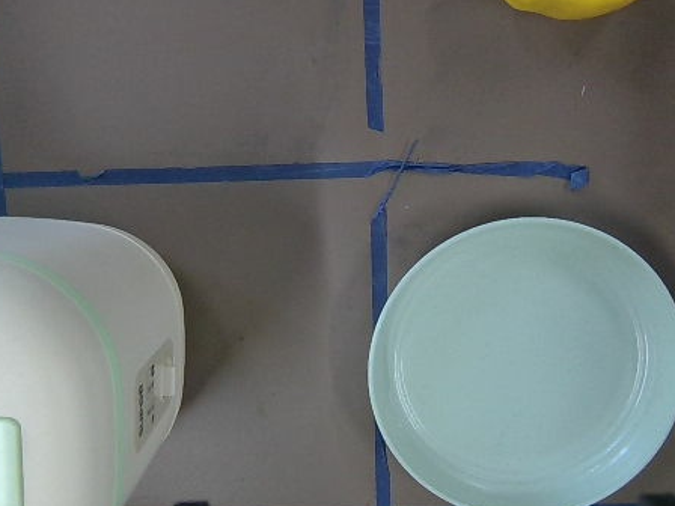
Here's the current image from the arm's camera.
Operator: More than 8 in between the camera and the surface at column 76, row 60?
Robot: Yep
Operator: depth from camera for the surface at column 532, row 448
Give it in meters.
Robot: About 0.462 m
